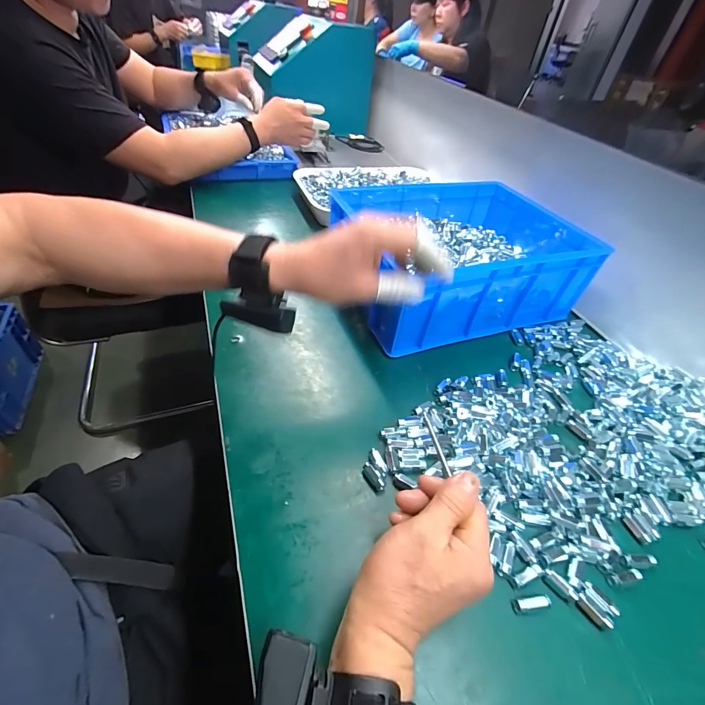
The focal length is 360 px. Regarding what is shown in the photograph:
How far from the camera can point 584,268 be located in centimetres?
50.8

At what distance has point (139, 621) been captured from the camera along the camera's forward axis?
382 mm

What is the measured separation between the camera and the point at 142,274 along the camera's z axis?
32.3 centimetres

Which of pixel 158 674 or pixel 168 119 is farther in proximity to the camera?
pixel 168 119

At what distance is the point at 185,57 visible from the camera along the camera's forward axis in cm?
185.5

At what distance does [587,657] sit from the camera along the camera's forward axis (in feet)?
0.893

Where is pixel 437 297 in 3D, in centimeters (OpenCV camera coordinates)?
(10.1, -6.6, 42.8)

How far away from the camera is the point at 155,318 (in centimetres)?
100.6

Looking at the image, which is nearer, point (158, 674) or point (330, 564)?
point (330, 564)

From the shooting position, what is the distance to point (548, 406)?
0.438m

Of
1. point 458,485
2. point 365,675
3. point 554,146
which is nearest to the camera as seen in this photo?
point 365,675

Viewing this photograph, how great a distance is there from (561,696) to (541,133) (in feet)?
2.499

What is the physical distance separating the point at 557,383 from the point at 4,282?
1.900 ft

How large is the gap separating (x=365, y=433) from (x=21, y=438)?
1287 millimetres

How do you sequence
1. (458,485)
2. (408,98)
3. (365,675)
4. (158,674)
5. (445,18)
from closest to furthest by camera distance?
(365,675) → (458,485) → (158,674) → (408,98) → (445,18)

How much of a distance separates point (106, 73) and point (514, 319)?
3.599 ft

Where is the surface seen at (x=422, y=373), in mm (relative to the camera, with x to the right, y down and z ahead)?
(91, 27, 469)

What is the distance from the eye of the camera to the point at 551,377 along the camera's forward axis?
47.4 centimetres

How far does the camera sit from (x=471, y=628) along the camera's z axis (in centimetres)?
28.3

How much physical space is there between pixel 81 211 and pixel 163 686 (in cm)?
46.3

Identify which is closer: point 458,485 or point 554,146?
point 458,485

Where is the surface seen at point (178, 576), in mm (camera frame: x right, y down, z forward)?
(-201, 260, 417)

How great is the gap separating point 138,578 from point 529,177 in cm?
90.0
